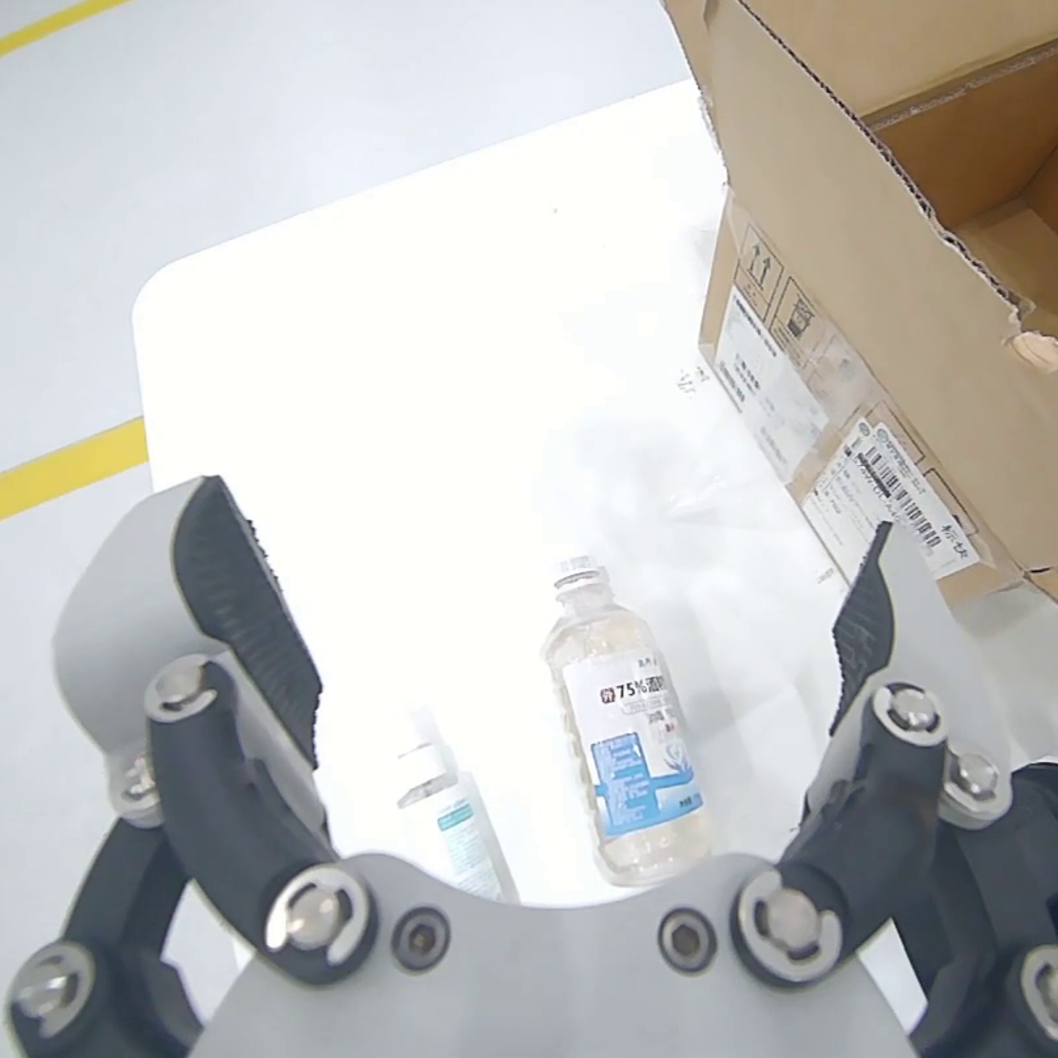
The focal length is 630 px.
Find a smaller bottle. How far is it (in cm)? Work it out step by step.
Pixel: (441, 811)
Edges: (404, 827), (478, 799)
Span in the image = sqrt((478 - 404)^2 + (827 - 799)^2) = 79 px
Real span: about 4.4 cm
Distance = focal length * real span / span in the image = 630 * 4.4 / 79 = 35.1 cm
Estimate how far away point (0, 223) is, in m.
1.487
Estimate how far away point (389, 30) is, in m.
1.611
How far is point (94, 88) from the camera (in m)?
1.641
